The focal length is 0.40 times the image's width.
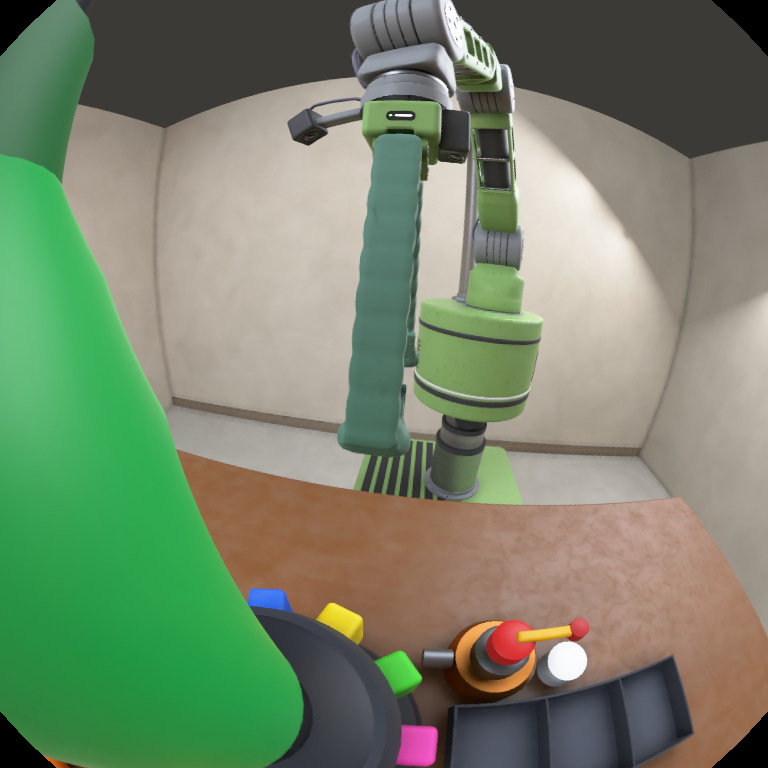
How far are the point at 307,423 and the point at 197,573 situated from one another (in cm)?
226.0

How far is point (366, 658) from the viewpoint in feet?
0.550

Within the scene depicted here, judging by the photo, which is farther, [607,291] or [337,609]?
[607,291]

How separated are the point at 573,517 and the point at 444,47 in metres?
0.739

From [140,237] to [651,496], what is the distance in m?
4.321

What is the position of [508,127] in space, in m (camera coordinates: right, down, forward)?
(0.235, -0.483, 0.395)

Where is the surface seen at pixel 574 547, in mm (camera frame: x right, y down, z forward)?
(356, 305, 433)

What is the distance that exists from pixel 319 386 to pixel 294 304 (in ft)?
1.950

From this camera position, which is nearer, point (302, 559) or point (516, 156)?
point (302, 559)

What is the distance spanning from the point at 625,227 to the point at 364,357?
2.252 m

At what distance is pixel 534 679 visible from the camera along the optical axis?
0.224 metres

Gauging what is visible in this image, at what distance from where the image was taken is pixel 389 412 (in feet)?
0.524

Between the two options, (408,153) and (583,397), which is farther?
(583,397)

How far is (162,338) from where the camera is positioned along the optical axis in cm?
215.5

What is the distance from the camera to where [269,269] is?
1831 millimetres

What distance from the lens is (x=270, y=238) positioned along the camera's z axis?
174.9 cm

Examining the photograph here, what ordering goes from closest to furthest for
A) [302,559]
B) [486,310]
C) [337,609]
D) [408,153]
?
[408,153]
[337,609]
[302,559]
[486,310]

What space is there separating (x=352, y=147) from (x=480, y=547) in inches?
80.19

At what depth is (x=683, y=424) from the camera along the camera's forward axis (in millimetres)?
1438

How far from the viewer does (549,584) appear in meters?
0.369

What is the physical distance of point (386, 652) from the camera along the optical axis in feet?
0.935

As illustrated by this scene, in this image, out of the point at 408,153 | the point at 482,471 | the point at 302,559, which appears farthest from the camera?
the point at 482,471

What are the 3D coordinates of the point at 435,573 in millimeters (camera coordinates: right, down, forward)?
(81, 299, 411)
